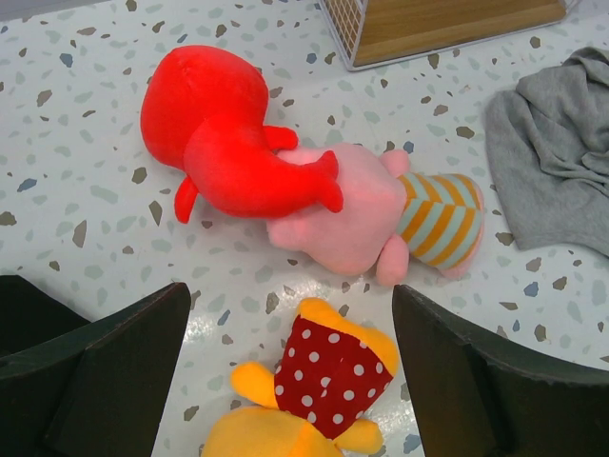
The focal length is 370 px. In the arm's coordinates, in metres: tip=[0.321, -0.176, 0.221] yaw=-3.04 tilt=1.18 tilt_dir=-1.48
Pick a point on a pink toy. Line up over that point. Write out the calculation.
Pink toy: pixel (398, 213)
Spot straight below the gripper: (290, 327)
Error right in the image ≈ 0.087 m
Error up in the image ≈ 0.089 m
Image right, in the arm's axes = (cos(yaw), sin(yaw)) = (cos(-3.04), sin(-3.04)) = (-0.995, -0.101)
Image up, in the arm's axes = (-sin(yaw), cos(yaw)) = (0.101, -0.995)
Move = error right × image right + error up × image up = 0.087 × (-0.995, -0.101) + 0.089 × (0.101, -0.995) = (-0.078, -0.097) m
Goal = tip + move = (0.321, -0.176) + (-0.078, -0.097) = (0.243, -0.273) m
Distance to move = √((-0.078)² + (-0.097)²) = 0.124 m
Already lined up (within 0.02 m)? 0.124 ≥ 0.02, so no
